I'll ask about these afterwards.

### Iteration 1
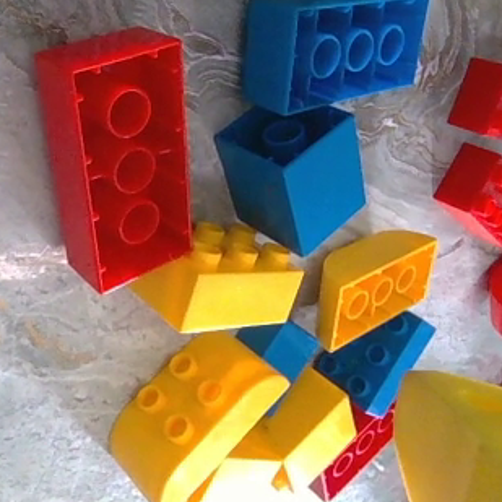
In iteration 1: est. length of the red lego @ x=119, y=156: 6.6 cm.

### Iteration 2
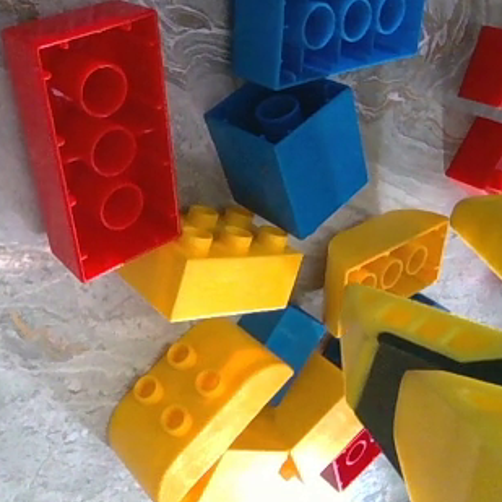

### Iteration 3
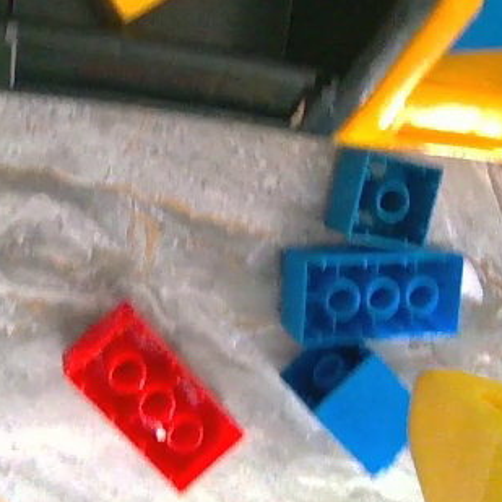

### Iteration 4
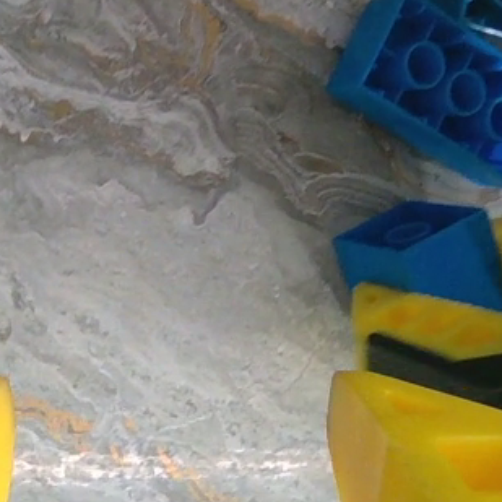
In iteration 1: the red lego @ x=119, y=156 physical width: 3.7 cm.
